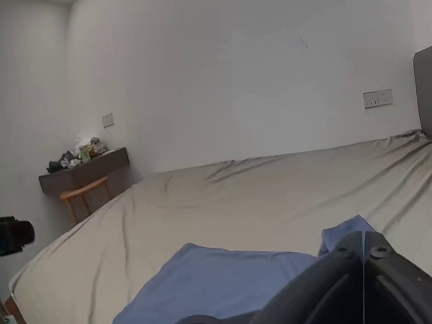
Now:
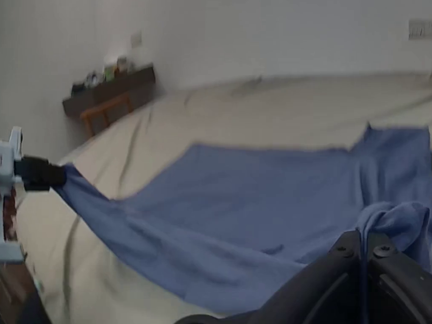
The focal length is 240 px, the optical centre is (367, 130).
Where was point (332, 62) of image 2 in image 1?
[297, 141]
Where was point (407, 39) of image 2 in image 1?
[363, 110]
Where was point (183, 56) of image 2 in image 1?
[155, 140]
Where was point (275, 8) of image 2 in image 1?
[239, 93]
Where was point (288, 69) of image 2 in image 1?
[257, 150]
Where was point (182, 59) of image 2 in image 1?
[154, 143]
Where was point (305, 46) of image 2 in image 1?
[271, 128]
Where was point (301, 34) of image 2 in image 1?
[266, 117]
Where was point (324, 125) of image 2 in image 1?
[303, 207]
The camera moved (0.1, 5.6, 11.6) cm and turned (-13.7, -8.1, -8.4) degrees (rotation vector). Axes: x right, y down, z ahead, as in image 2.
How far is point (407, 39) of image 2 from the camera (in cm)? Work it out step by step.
Same point in image 1: (363, 110)
Lens distortion: too large to triangulate
Depth ≈ 127.2 cm
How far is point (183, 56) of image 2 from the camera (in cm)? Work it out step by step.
Same point in image 1: (155, 140)
Lens distortion: too large to triangulate
Depth ≈ 131.8 cm
